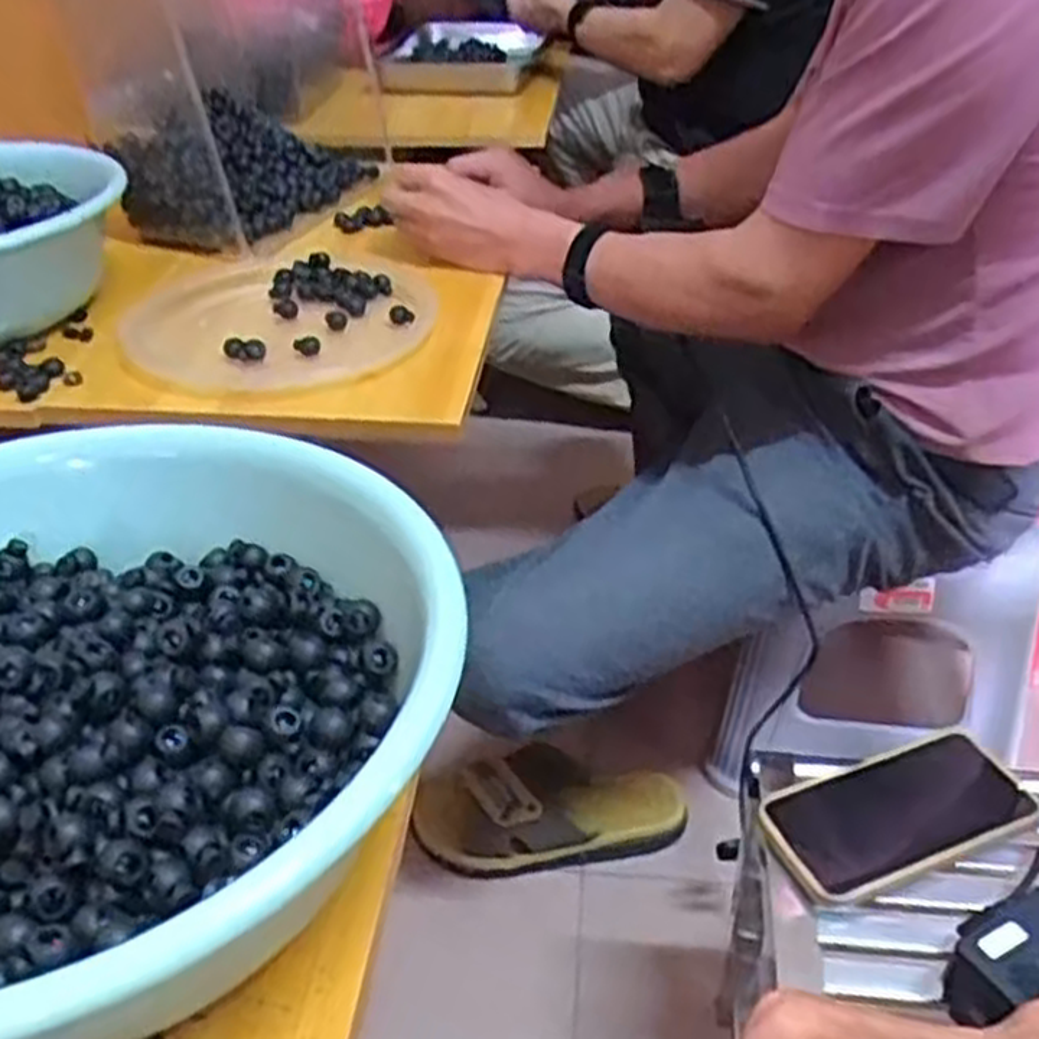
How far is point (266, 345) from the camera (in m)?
0.802
